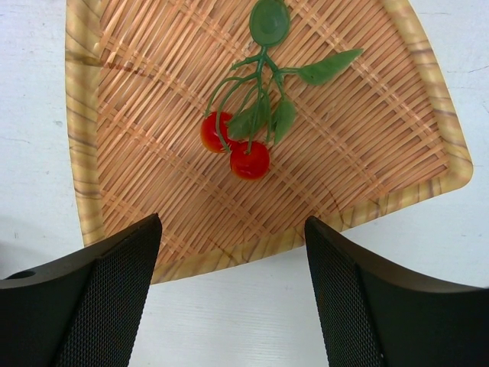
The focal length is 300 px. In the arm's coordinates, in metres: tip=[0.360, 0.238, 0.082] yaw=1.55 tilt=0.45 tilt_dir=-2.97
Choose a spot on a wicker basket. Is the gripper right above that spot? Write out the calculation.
Wicker basket: pixel (76, 153)
Spot straight below the gripper: (243, 177)
Gap right in the picture ≈ -0.092 m
Gap up in the picture ≈ 0.024 m
Picture right, in the arm's axes = (cos(yaw), sin(yaw)) = (cos(1.55), sin(1.55)) = (0.021, 1.000)
Picture up, in the arm's axes = (-sin(yaw), cos(yaw)) = (-1.000, 0.021)
Move = gap right * picture right + gap up * picture up = -0.092 * (0.021, 1.000) + 0.024 * (-1.000, 0.021) = (-0.026, -0.091) m
Goal = tip + move = (0.360, 0.238) + (-0.026, -0.091) = (0.334, 0.147) m
Length of the move = sqrt((-0.026)^2 + (-0.091)^2) = 0.095 m
Lined up (within 0.02 m)? 0.095 >= 0.02, so no
